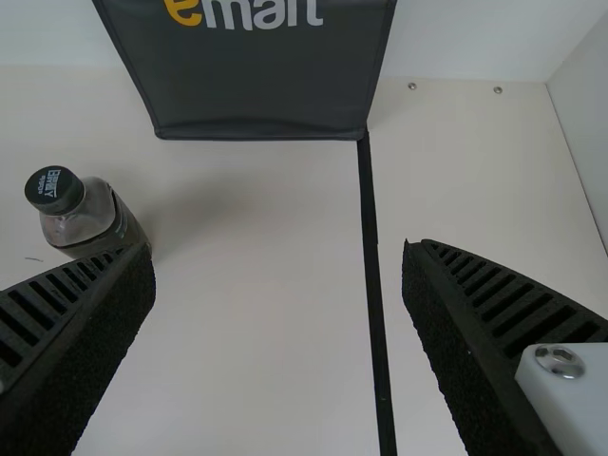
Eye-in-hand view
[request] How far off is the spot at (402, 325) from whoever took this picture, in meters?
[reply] approximately 0.428 m
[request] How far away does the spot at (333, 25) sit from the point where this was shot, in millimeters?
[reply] approximately 369 mm
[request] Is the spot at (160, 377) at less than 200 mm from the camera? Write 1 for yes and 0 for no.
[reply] 0
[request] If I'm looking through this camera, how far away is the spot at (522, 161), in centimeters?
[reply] approximately 53.7 cm
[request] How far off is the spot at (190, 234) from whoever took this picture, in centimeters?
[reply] approximately 46.4 cm
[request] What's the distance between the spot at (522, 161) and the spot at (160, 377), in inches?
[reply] approximately 21.7 in
